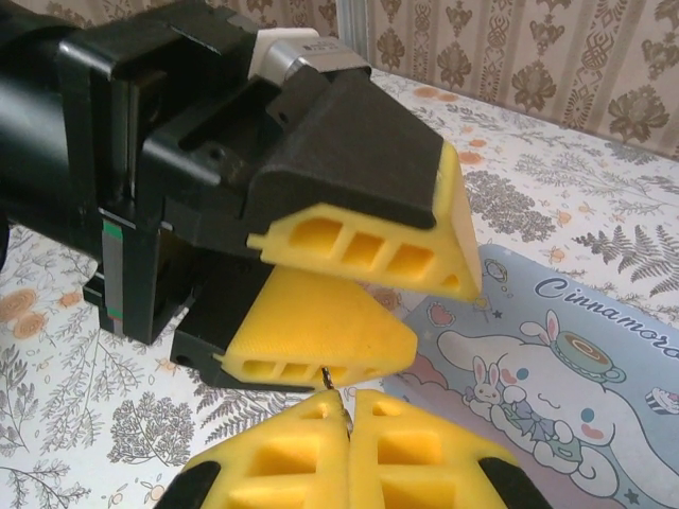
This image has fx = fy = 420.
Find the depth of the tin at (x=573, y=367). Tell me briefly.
Close to 22.3 centimeters.
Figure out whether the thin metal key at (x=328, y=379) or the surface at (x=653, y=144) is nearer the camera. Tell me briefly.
The thin metal key at (x=328, y=379), I think.
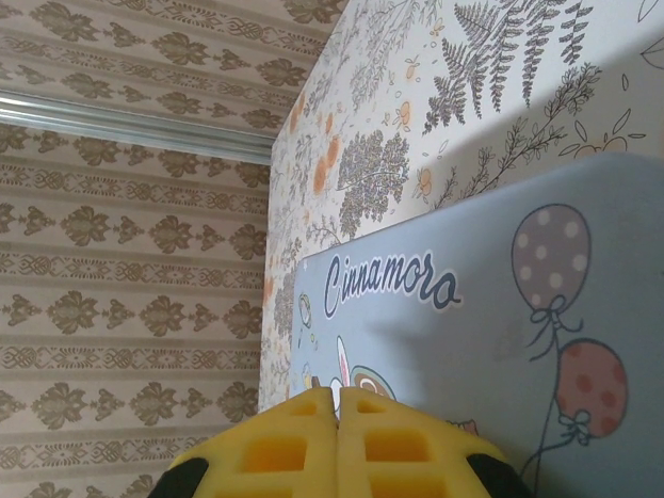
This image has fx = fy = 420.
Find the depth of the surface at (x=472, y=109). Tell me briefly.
Close to 20.7 centimeters.
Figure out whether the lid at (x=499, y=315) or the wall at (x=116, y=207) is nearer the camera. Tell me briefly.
The lid, I think.
